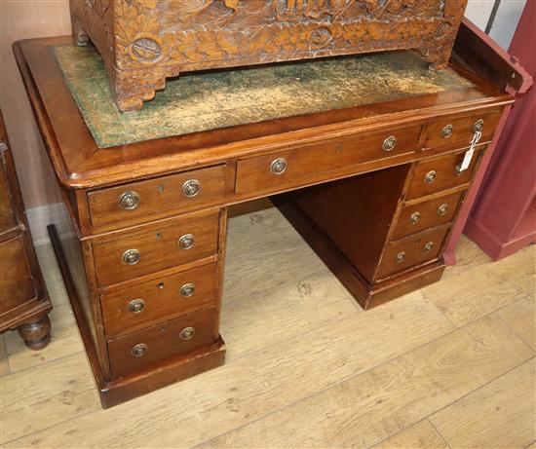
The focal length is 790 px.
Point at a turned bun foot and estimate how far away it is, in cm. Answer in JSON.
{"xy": [36, 333], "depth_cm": 231.8}
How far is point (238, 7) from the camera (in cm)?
188.2
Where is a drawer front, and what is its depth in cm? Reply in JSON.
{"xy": [322, 159], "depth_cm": 202.7}
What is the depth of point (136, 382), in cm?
222.4
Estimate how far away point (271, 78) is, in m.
2.132
